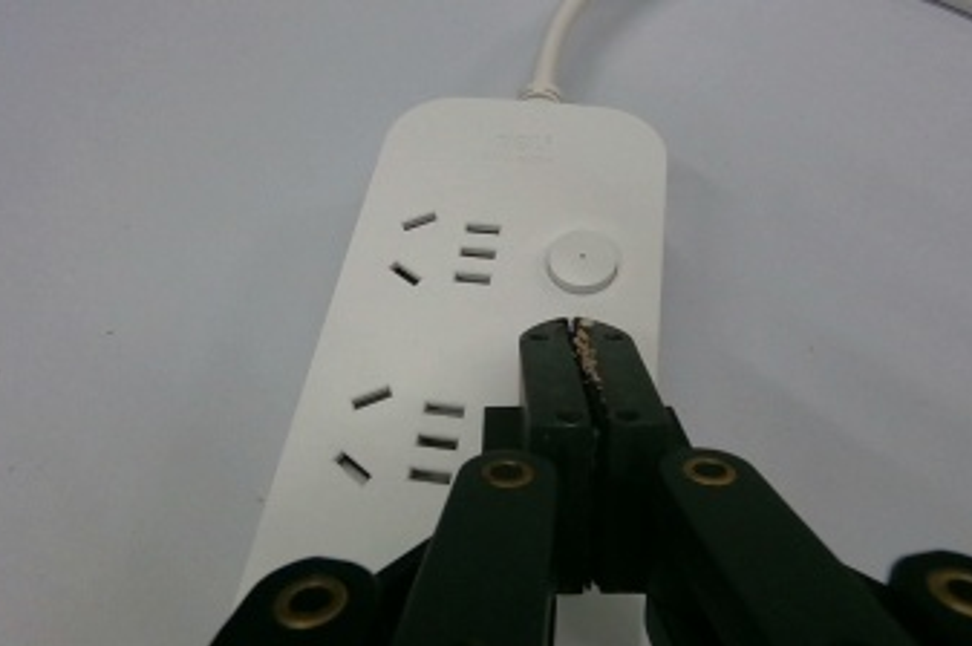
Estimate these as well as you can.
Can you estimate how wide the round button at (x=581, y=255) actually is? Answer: To grasp the round button at (x=581, y=255), the gripper must open about 1.4 cm.
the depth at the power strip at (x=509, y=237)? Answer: The range from the camera to the power strip at (x=509, y=237) is 13.4 cm.
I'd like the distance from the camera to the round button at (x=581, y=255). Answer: Looking through the camera, the round button at (x=581, y=255) is about 12.9 cm away.
